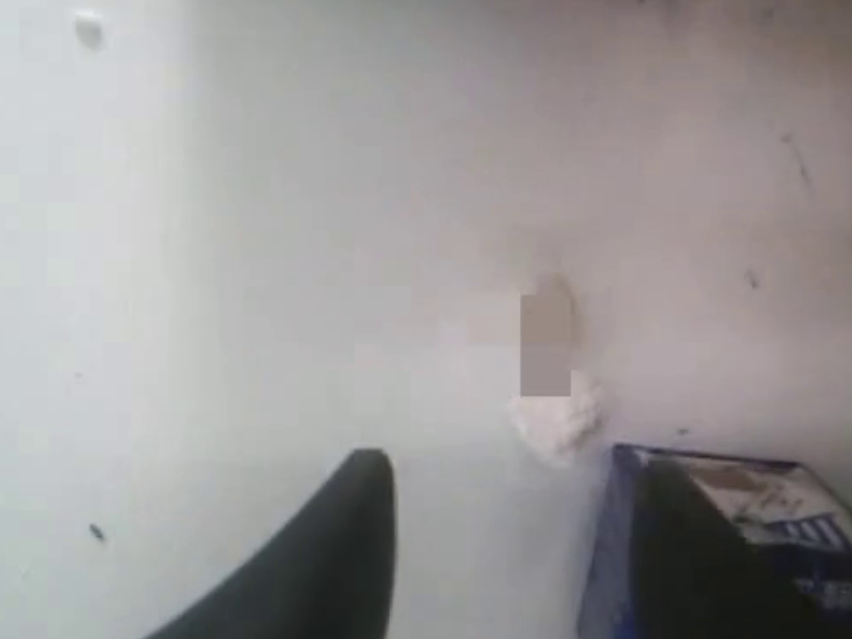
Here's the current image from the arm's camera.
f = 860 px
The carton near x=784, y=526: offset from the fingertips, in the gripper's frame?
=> Right by 4.9 centimetres, then down by 2.2 centimetres, then forward by 3.3 centimetres.
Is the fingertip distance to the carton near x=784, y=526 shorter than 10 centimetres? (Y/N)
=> Y.
